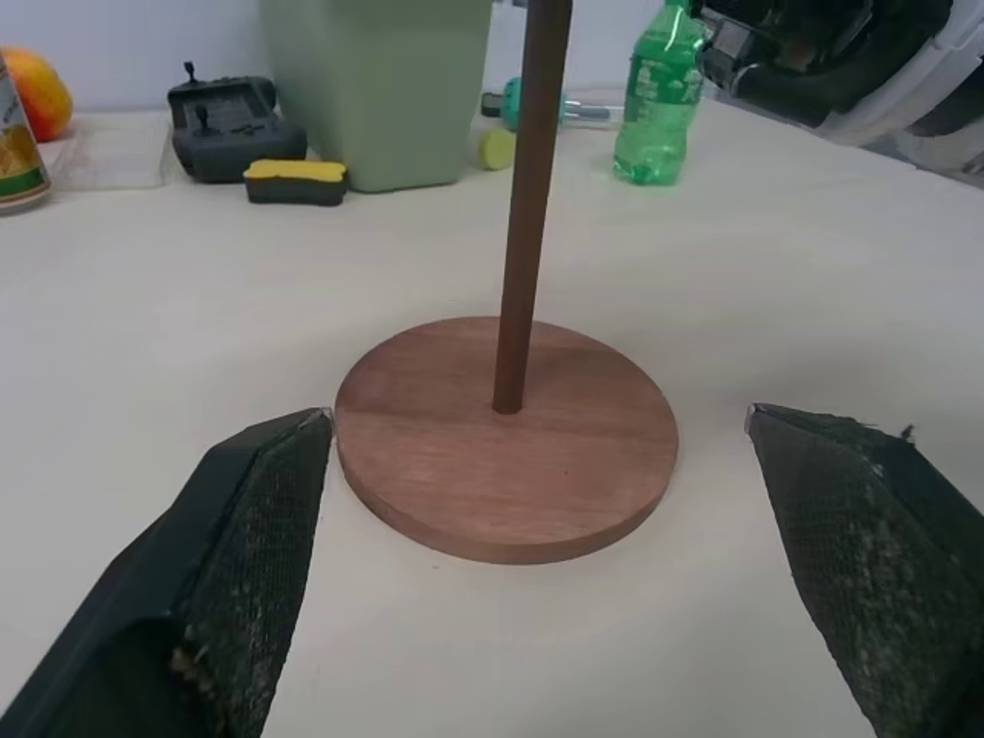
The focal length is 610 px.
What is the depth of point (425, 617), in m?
0.18
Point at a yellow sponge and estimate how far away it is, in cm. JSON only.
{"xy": [297, 180], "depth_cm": 43.3}
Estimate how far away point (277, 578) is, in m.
0.08
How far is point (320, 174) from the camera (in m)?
0.44
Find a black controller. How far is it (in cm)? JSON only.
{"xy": [231, 123], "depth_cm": 47.6}
